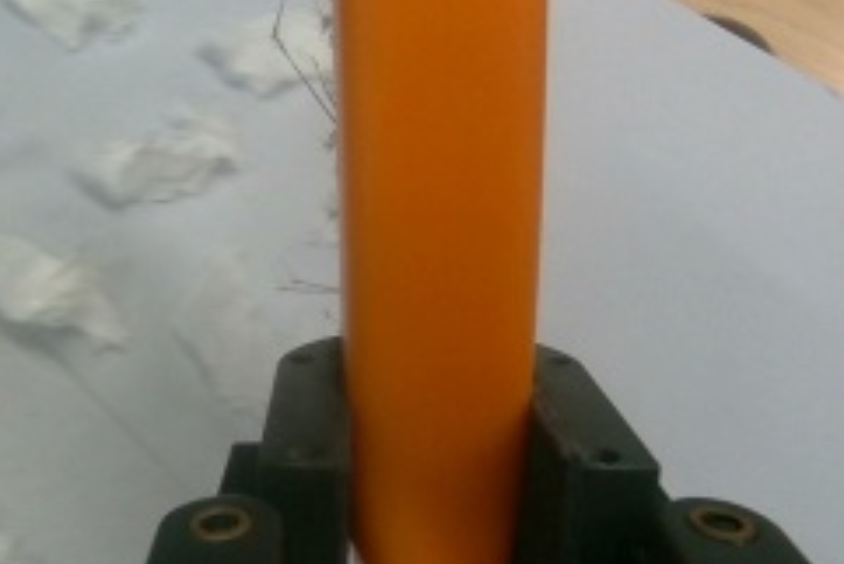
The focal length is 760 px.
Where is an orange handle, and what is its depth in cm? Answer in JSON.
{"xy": [443, 1], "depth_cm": 7.6}
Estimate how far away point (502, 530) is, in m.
0.090
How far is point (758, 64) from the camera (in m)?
0.317
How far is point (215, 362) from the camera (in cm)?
23.7
